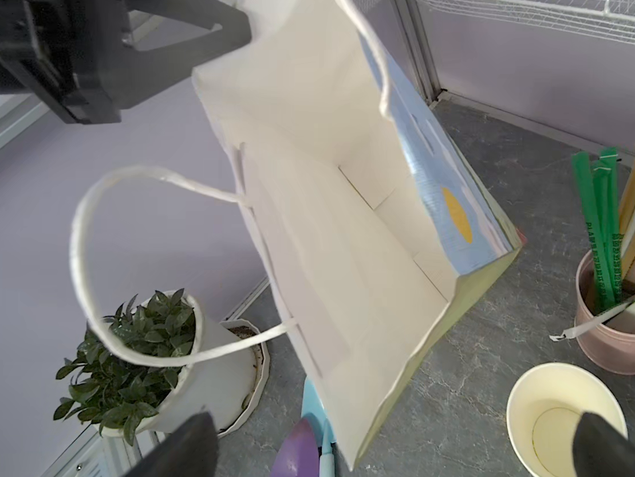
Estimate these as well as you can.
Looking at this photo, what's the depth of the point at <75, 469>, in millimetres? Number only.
705
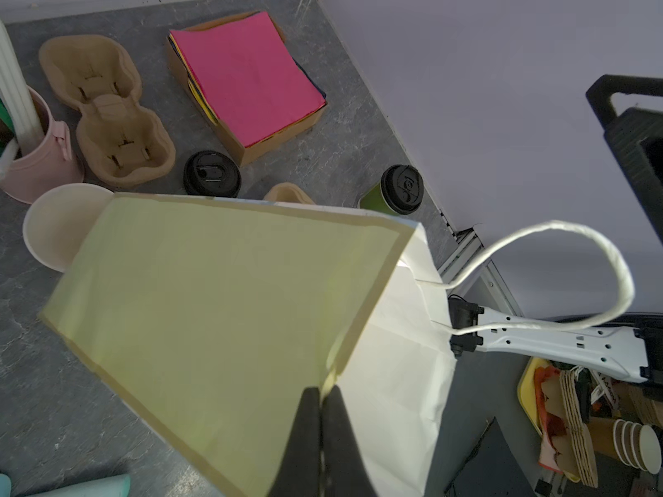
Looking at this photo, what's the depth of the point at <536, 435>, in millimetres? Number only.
702
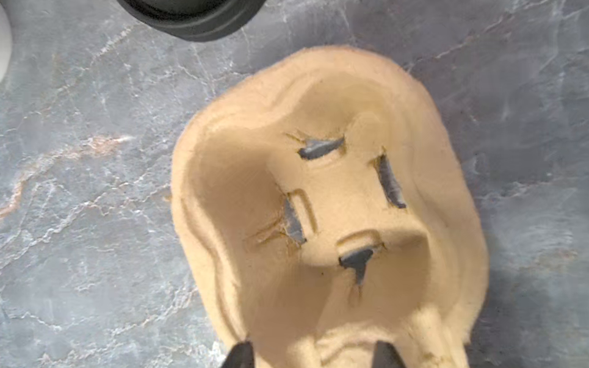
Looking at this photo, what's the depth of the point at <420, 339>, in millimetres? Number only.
142
